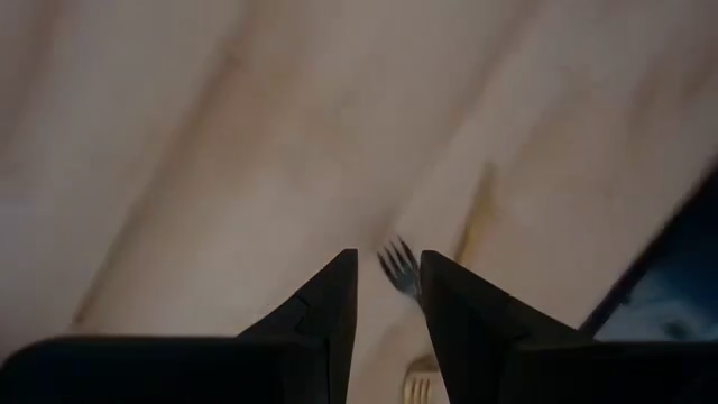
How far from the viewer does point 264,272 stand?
0.236 m

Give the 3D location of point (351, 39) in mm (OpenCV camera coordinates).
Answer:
(-5, -93, 204)

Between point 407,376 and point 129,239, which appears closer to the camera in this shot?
point 129,239

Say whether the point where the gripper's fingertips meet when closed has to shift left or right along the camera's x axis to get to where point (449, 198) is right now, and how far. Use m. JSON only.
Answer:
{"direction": "right", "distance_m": 0.050}

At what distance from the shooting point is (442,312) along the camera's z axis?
8.5 centimetres

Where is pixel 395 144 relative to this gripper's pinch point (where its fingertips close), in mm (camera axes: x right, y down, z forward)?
(11, -57, 118)

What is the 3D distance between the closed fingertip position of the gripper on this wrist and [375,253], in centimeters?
13.9

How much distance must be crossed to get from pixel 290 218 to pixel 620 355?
8.10 inches

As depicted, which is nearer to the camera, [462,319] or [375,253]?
[462,319]

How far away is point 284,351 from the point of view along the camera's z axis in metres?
0.035

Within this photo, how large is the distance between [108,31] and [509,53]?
22.4 cm

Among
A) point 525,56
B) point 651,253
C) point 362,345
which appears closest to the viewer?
point 525,56

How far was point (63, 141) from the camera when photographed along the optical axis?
0.626ft

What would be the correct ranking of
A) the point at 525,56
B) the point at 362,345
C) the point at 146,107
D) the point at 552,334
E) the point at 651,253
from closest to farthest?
the point at 552,334 → the point at 146,107 → the point at 525,56 → the point at 362,345 → the point at 651,253

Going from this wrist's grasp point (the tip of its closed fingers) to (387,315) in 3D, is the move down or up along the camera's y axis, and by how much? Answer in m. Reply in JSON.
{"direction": "down", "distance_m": 0.062}

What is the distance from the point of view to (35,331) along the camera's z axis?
0.714ft

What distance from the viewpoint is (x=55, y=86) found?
0.600ft

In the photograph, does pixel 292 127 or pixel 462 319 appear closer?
pixel 462 319

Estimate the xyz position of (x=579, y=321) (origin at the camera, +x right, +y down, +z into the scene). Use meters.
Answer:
(0.186, 0.099, 0.308)

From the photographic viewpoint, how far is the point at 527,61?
0.749ft

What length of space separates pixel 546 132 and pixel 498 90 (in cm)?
4.9

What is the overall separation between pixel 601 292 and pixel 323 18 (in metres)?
0.302

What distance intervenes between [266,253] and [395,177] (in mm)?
96

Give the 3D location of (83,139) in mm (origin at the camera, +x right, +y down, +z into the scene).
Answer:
(-149, -35, 192)

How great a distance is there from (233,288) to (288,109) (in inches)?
4.73

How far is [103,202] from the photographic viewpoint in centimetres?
20.4

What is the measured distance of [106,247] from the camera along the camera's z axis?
0.694 ft
